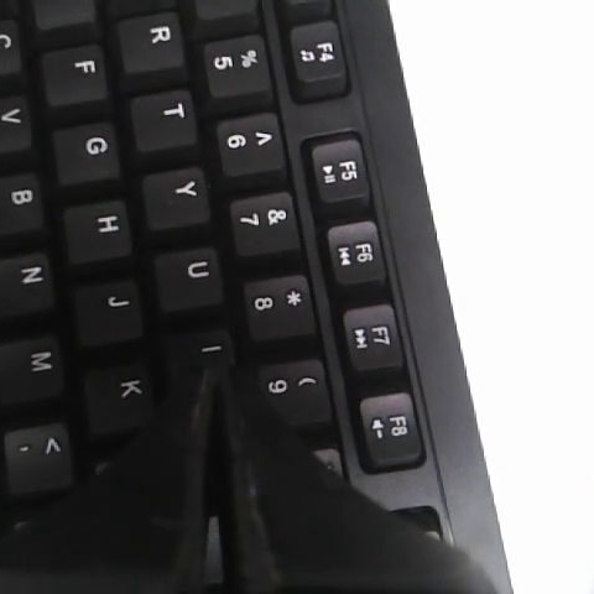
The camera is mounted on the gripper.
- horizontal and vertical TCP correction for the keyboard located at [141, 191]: left by 1.7 centimeters and up by 4.2 centimeters
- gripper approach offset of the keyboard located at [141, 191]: 3.8 centimeters
